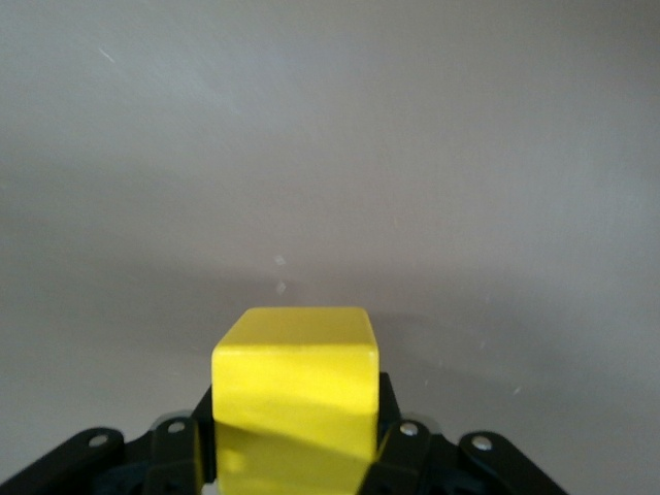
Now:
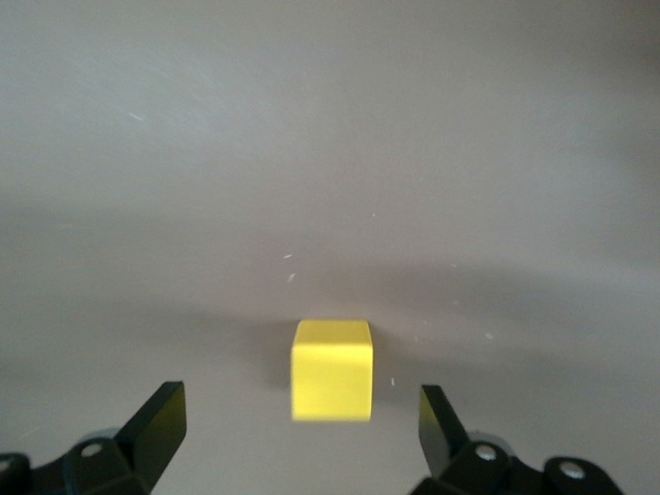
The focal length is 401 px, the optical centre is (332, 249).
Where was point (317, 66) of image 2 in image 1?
[351, 25]
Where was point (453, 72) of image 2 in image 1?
[520, 57]
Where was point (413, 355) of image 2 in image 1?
[419, 398]
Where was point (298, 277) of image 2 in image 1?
[292, 287]
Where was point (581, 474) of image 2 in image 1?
on the gripper
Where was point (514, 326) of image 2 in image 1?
[546, 379]
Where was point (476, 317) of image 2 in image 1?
[503, 362]
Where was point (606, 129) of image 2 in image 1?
out of view
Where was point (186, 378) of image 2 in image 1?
[138, 392]
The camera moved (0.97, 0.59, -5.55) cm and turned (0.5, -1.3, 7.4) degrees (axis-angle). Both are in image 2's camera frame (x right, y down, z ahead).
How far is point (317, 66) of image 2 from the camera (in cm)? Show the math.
Match in image 1: (351, 25)
Lens distortion: small
Corrected for the turn = (351, 25) rotated by (-0.5, 1.3, -7.4) degrees = (331, 28)
Shift in y = 28 − 66 = -38 px
Pixels from centre = 28 − 249 = -221 px
Depth = (focal length × move down − pixels from centre × move ahead) ÷ shift = (401 × 0.59 − (-221) × (-5.55)) ÷ (-38) = (236.59 − 1226.55) ÷ (-38) = -989.96 ÷ (-38) = 26.1 cm
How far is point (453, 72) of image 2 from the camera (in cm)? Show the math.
Match in image 1: (520, 57)
Lens distortion: small
Corrected for the turn = (520, 57) rotated by (-0.5, 1.3, -7.4) degrees = (504, 36)
Shift in x = 504 − 453 = 51 px
Pixels from centre = 504 − 332 = 172 px
Depth = (focal length × move right − pixels from centre × move ahead) ÷ shift = (401 × 0.97 − 172 × (-5.55)) ÷ 51 = (388.97 − (-954.6)) ÷ 51 = 1343.57 ÷ 51 = 26.3 cm
